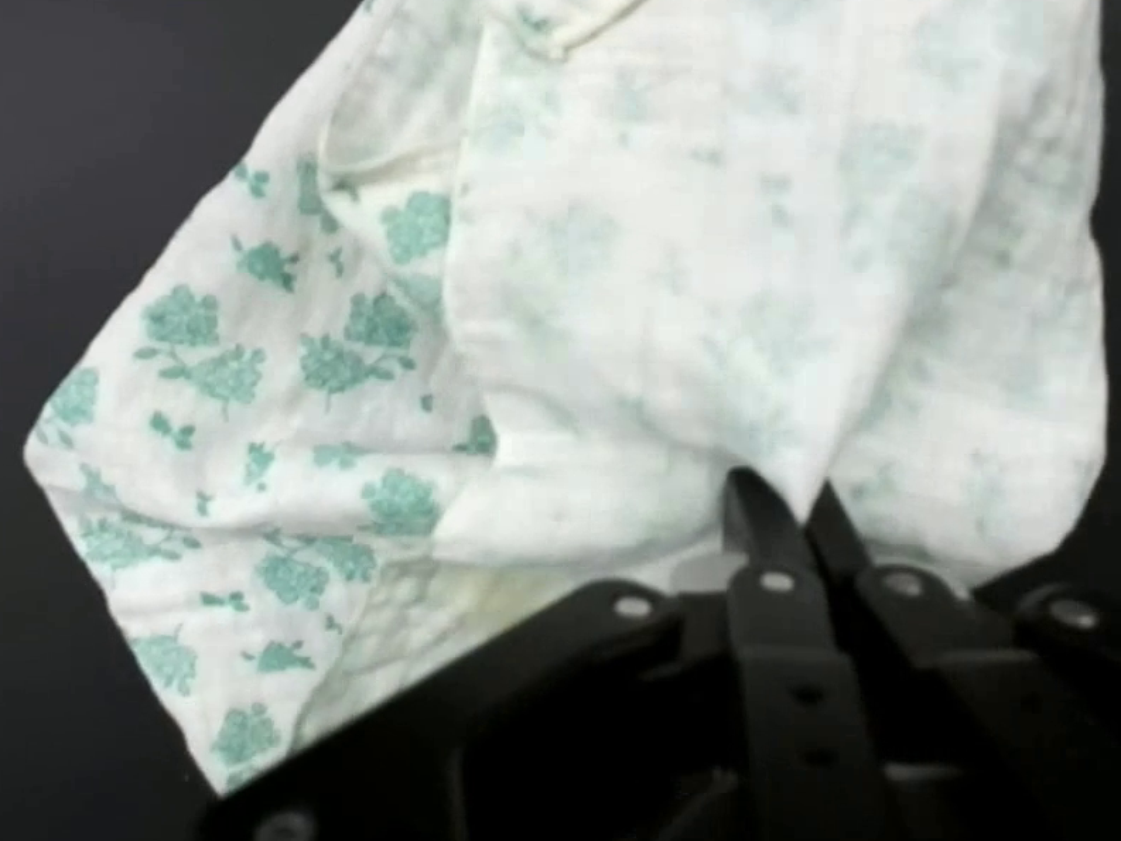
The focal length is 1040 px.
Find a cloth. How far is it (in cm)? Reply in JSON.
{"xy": [638, 233], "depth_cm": 17.2}
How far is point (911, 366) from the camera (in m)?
0.177
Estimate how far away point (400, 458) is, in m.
0.211
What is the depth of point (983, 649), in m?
0.107
